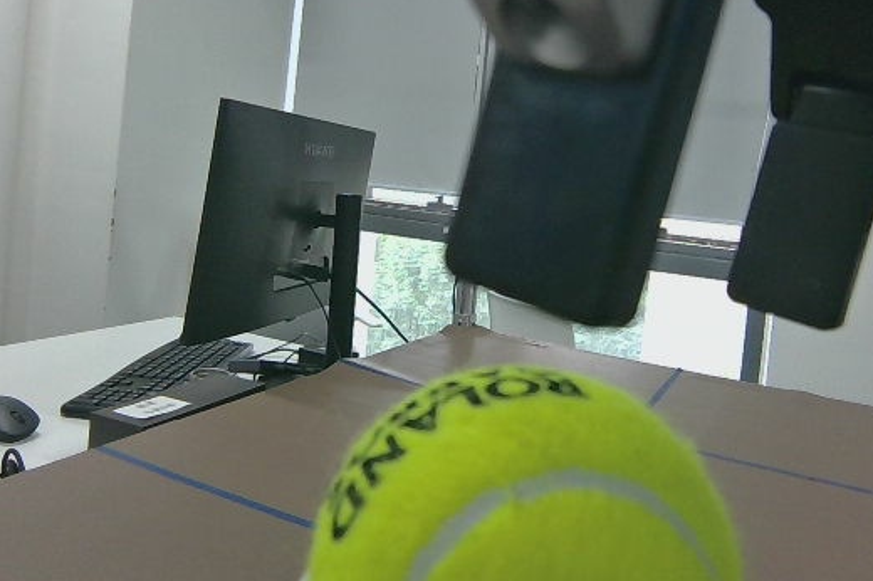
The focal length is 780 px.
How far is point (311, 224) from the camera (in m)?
1.241
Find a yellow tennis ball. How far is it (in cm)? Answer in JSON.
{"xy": [509, 481], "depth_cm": 9.5}
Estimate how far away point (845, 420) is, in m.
1.055
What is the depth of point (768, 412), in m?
1.053
